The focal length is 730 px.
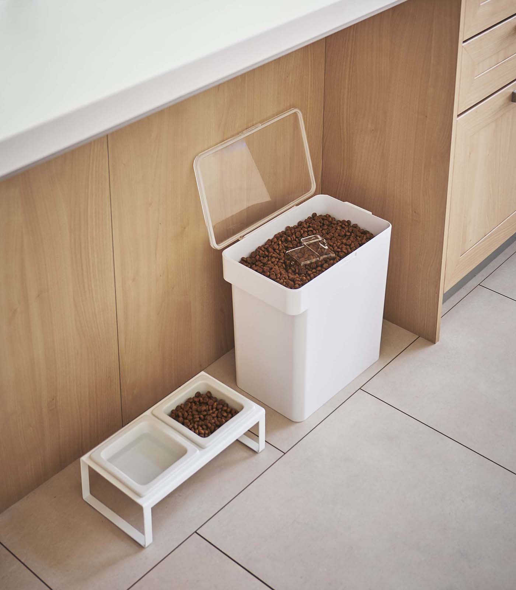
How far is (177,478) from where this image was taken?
153 cm

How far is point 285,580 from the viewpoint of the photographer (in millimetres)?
1456

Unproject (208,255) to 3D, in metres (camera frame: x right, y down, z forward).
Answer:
(-0.12, -0.10, 1.82)

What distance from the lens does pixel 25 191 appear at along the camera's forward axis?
132cm

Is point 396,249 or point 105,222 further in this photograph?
point 396,249

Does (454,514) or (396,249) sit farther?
(396,249)

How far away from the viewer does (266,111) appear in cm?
179

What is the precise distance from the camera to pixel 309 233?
72.9 inches

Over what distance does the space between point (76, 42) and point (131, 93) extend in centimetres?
20

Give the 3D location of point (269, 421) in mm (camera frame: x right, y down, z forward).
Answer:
(29, 320, 1836)

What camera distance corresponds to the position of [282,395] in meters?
1.82

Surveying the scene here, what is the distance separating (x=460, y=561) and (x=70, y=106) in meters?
1.17

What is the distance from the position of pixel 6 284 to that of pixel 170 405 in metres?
0.52

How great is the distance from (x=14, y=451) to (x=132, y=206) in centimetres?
58

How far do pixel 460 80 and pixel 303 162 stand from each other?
450mm

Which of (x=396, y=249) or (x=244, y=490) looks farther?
(x=396, y=249)

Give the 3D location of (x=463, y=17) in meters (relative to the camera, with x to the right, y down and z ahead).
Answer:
(0.46, -0.62, 1.62)

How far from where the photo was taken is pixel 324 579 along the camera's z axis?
146 cm

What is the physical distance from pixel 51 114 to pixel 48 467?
995mm

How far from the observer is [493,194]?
2.10 meters

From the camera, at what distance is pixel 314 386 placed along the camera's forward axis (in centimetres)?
181
